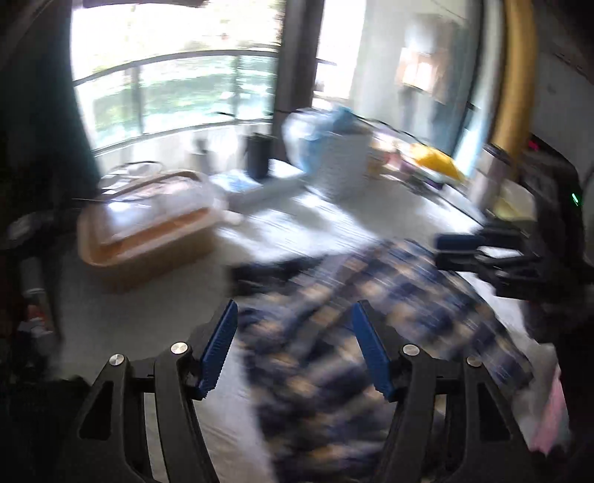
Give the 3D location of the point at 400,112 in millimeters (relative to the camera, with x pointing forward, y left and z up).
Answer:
(1563, -907, 1145)

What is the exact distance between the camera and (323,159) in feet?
1.072

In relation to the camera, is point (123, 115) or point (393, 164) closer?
point (393, 164)

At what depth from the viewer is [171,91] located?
1.221m

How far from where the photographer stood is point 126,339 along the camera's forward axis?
154 mm

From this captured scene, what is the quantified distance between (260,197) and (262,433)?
1.011ft

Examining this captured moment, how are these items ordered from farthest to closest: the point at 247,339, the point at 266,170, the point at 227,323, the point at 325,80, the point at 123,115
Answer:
the point at 325,80, the point at 123,115, the point at 266,170, the point at 247,339, the point at 227,323

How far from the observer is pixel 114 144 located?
1.174 metres

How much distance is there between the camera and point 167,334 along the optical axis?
170 mm

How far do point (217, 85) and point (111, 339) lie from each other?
6.087 ft

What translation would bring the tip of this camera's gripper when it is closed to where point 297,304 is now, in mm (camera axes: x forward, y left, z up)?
(65, -3, -16)

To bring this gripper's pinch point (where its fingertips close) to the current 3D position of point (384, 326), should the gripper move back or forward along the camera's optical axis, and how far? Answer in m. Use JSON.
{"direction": "back", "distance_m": 0.043}

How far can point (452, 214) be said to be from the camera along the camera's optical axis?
38.8 cm

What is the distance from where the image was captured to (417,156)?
46.5cm

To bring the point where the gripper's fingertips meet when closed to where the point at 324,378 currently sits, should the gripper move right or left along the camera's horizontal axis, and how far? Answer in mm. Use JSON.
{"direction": "right", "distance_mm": 21}

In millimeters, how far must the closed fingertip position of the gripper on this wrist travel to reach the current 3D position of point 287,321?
61

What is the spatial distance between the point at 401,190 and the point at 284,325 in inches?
15.22

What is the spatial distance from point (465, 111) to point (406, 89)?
1075mm

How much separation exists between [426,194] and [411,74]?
5.096 feet

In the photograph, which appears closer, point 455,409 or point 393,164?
point 455,409

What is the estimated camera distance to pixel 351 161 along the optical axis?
1.110ft

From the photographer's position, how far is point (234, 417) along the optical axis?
13.0cm

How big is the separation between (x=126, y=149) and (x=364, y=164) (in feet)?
5.486

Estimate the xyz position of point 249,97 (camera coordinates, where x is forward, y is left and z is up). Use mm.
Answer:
(1574, 375, 1229)

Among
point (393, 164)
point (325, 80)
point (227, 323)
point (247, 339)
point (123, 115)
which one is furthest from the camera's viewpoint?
point (325, 80)

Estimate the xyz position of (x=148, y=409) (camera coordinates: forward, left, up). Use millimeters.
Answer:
(115, 114, -127)
